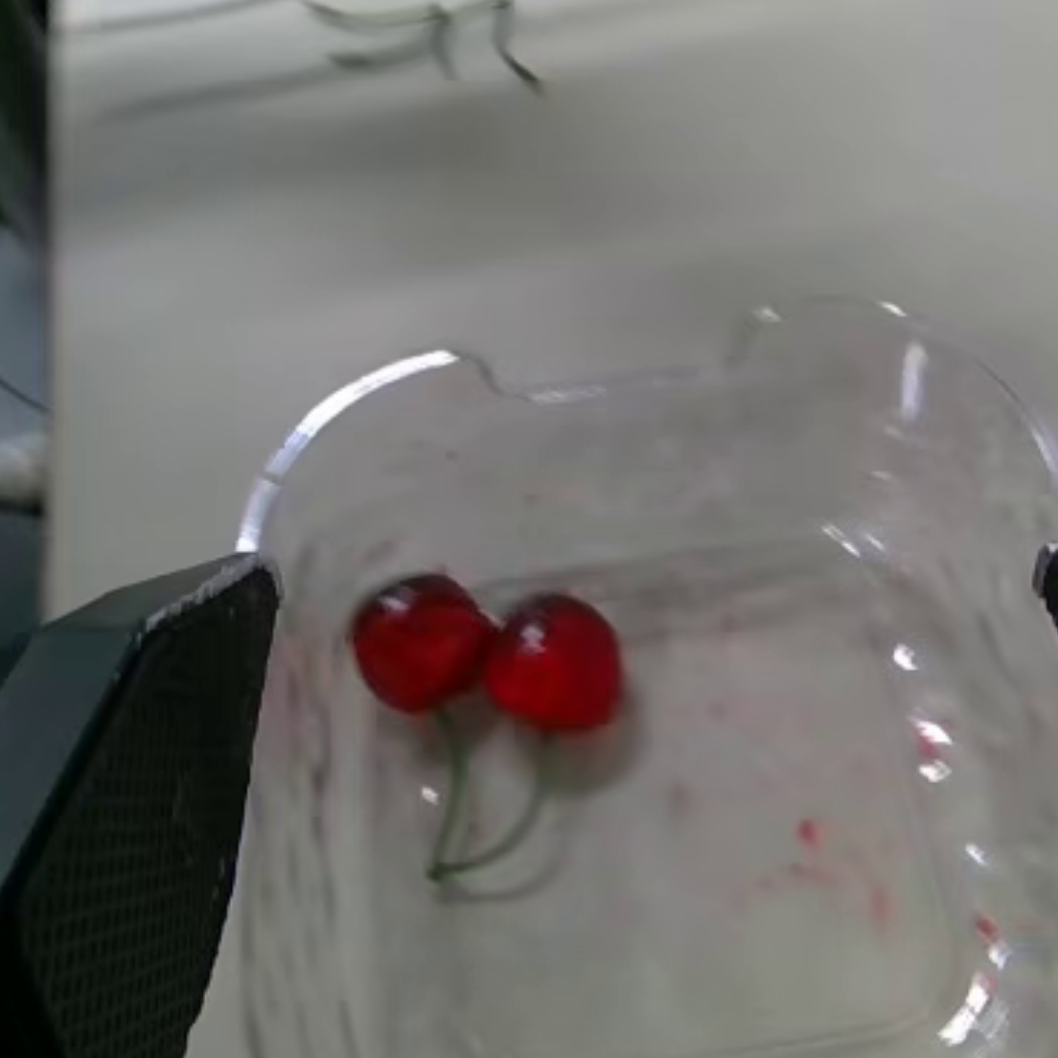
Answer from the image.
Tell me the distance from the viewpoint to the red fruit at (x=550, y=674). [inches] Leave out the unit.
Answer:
9.6
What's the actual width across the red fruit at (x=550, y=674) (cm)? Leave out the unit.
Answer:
2.9
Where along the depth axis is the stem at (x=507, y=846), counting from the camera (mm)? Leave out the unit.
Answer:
249
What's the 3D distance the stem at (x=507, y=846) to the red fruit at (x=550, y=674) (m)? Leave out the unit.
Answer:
0.040
